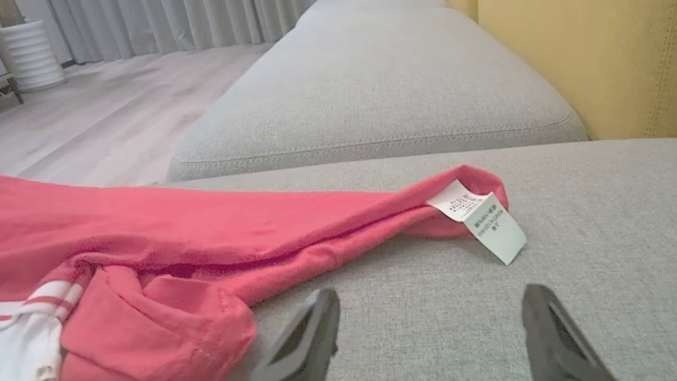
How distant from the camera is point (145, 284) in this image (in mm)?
228

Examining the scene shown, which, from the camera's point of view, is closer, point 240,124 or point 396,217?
point 396,217

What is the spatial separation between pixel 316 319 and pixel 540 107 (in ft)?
1.840

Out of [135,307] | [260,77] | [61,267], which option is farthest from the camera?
[260,77]

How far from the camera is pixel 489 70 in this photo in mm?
687

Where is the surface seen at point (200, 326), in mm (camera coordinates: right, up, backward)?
(-50, -50, -172)

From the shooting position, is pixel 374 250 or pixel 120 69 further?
pixel 120 69

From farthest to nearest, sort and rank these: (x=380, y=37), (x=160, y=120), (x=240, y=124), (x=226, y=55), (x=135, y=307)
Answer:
(x=226, y=55), (x=160, y=120), (x=380, y=37), (x=240, y=124), (x=135, y=307)

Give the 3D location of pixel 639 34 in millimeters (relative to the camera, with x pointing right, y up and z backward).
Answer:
(328, 175, -476)

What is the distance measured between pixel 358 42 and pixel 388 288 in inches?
32.09

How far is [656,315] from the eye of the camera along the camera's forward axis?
179 mm

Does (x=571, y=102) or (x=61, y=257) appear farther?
(x=571, y=102)

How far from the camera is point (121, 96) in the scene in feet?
8.836

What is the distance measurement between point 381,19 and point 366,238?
110.1cm

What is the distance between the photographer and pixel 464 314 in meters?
0.200

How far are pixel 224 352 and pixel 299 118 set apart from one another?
0.473m

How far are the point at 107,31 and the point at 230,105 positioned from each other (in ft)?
11.950

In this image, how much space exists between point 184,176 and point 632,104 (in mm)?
545

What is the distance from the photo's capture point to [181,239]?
0.241m

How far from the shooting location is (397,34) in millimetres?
1006

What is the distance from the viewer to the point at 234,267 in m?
0.244

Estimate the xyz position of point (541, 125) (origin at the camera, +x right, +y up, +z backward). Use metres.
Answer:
(0.250, 0.084, -0.548)

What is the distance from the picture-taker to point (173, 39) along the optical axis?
3.832m
